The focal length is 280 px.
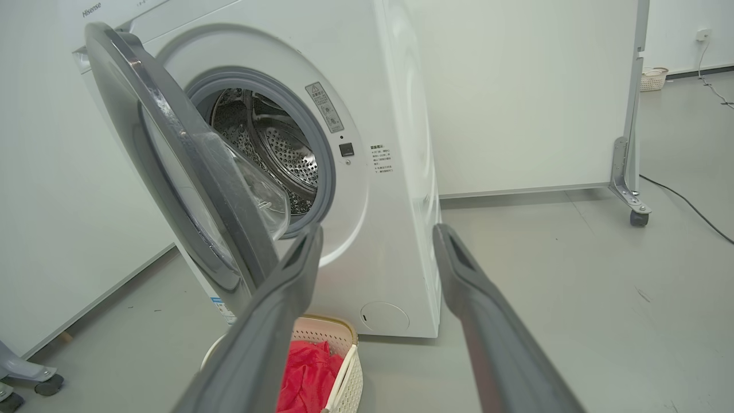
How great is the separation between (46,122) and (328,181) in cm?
121.0

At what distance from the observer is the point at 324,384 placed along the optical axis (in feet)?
1.808

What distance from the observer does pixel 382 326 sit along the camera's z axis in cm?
65.9

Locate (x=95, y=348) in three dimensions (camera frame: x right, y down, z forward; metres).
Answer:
(-0.925, 0.417, 0.938)

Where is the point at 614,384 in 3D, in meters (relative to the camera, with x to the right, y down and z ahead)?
(0.454, 0.283, 0.482)

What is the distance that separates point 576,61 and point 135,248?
1793mm

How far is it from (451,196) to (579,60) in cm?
57.5

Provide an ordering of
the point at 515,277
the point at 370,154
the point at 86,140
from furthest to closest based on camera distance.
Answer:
the point at 86,140 → the point at 515,277 → the point at 370,154

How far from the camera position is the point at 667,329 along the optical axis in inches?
21.15

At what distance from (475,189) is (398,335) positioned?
2.264ft

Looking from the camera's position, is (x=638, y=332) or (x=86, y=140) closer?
(x=638, y=332)

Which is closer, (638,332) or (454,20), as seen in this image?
(638,332)

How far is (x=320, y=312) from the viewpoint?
0.679 meters

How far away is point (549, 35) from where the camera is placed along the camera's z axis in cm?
77.8

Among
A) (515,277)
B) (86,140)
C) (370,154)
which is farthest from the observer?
(86,140)

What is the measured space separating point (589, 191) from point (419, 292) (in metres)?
0.944

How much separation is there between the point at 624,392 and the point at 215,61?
88.7 cm

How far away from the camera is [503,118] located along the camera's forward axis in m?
0.935

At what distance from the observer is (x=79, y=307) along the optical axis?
105.9 cm

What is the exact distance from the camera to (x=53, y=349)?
1.002 m

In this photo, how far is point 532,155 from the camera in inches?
38.28

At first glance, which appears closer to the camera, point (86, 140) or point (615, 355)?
point (615, 355)

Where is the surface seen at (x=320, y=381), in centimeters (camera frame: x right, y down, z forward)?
(-8.4, 30.3, 55.2)
